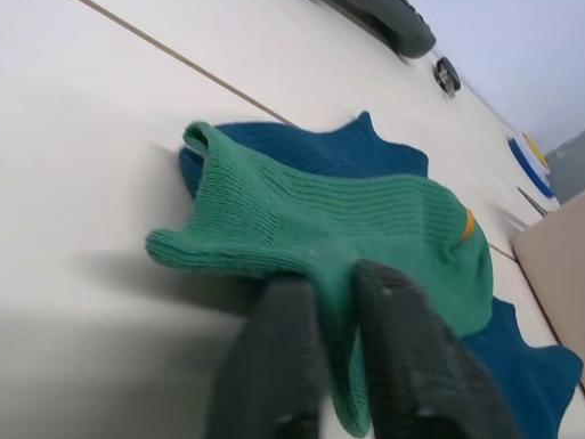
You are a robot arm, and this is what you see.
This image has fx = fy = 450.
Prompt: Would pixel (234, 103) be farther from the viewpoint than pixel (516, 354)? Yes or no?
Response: No

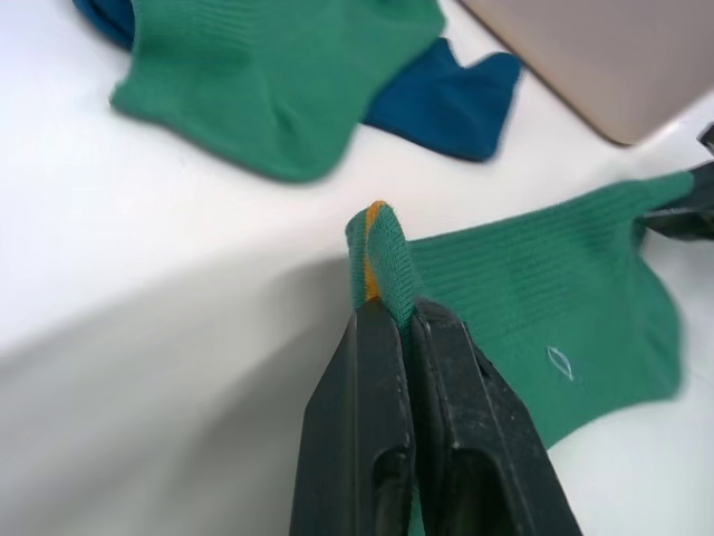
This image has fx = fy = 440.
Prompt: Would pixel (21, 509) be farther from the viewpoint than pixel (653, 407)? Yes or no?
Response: No

